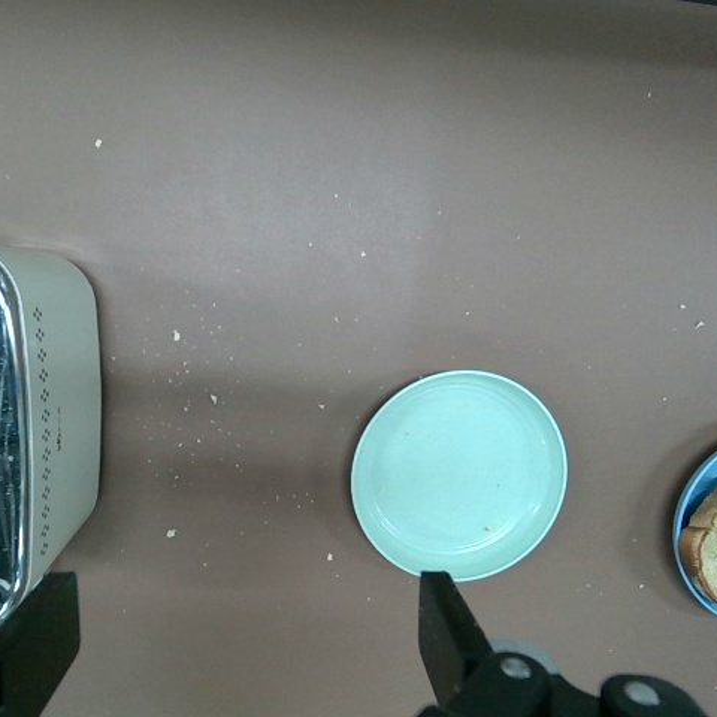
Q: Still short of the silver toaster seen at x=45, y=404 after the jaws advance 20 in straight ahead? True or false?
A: False
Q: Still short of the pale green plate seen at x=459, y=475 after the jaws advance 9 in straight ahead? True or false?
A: True
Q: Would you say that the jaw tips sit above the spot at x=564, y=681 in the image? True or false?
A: True
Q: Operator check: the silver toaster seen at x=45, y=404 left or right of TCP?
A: Left
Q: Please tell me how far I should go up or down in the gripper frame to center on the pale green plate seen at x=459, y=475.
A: 2.9 in down
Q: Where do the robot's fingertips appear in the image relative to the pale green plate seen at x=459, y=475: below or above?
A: Below
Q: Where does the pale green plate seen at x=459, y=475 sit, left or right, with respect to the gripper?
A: Right
